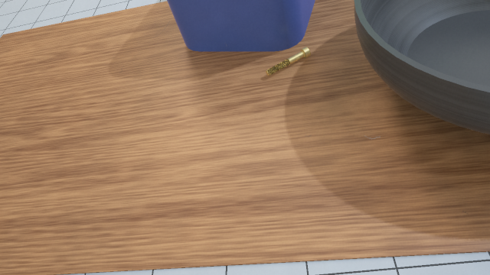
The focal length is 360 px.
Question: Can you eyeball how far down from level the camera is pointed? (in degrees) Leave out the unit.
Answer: 48

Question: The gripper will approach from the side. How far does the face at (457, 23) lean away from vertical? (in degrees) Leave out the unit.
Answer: 90

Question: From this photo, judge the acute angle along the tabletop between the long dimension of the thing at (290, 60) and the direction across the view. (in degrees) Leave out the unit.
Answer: 28

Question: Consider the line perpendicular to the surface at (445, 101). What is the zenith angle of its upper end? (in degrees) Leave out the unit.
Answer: 84

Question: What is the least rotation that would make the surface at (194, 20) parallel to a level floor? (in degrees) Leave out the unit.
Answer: 90

